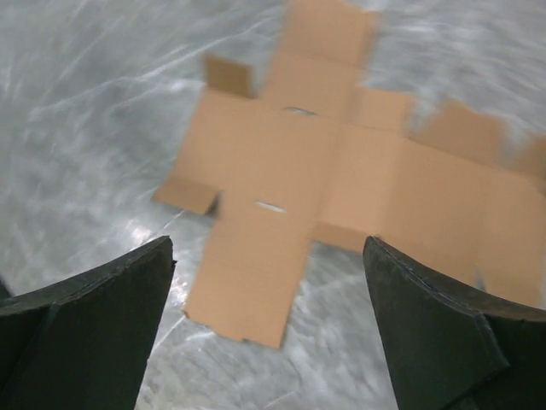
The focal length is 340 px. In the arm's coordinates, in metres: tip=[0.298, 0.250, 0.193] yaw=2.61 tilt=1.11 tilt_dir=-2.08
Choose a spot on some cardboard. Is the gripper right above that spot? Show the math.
Cardboard: at (300, 162)
Where the gripper would land: (283, 264)
Offset right in the picture ≈ 0.016 m
Offset up in the picture ≈ 0.102 m
Picture right, in the arm's axes = (cos(yaw), sin(yaw)) = (cos(2.61), sin(2.61)) = (-0.862, 0.507)
Picture up, in the arm's axes = (-sin(yaw), cos(yaw)) = (-0.507, -0.862)
Move = offset right × picture right + offset up × picture up = 0.016 × (-0.862, 0.507) + 0.102 × (-0.507, -0.862) = (-0.066, -0.080) m
Target = tip + move = (0.298, 0.250) + (-0.066, -0.080) = (0.232, 0.170) m
Distance to move = √((-0.066)² + (-0.080)²) = 0.104 m
Lined up (within 0.02 m)? 0.104 ≥ 0.02, so no
